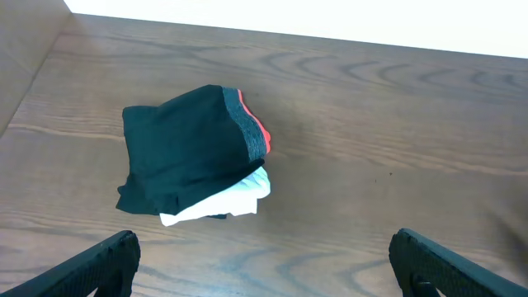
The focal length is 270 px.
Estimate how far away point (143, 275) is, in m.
0.46
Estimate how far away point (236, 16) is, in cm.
67.7
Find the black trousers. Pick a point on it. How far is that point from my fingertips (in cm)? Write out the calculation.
Where the fingertips would meet: pixel (263, 243), depth ~ 9.5 cm
Black trousers: pixel (181, 148), depth ~ 43.8 cm
Forward = object depth - fingertip depth = 43.8 - 9.5 = 34.3 cm
Right of the fingertips ~ -13.6 cm
Down from the fingertips ~ -3.3 cm
Total distance = sqrt(forward**2 + right**2 + down**2) = sqrt(34.3**2 + (-13.6)**2 + (-3.3)**2) = 37.0 cm
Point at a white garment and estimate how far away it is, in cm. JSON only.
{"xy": [236, 198], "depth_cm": 47.5}
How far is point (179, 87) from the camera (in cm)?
61.8
